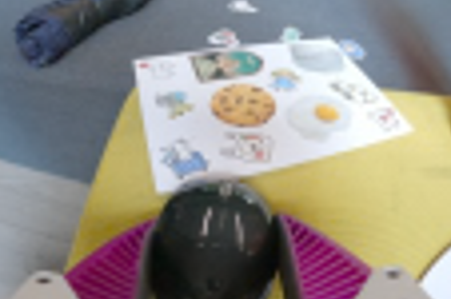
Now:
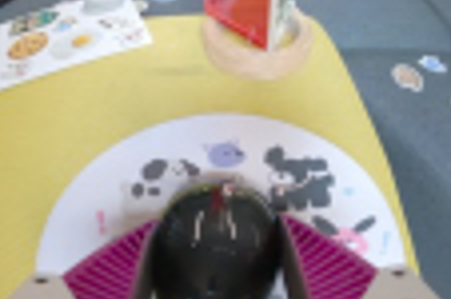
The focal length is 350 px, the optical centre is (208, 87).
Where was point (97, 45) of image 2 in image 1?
[352, 125]
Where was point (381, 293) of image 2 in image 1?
on the gripper
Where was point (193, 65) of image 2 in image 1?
out of view
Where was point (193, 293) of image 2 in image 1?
on the gripper
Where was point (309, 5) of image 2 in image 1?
out of view
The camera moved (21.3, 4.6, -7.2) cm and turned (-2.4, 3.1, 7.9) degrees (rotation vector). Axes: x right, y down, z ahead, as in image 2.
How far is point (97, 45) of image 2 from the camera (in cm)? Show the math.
Same point in image 1: (352, 125)
Lens distortion: too large to triangulate
Depth by eye ≈ 33.7 cm
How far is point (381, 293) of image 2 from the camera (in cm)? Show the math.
Same point in image 1: it moves with the camera, so can't triangulate
Depth by eye ≈ 8.1 cm
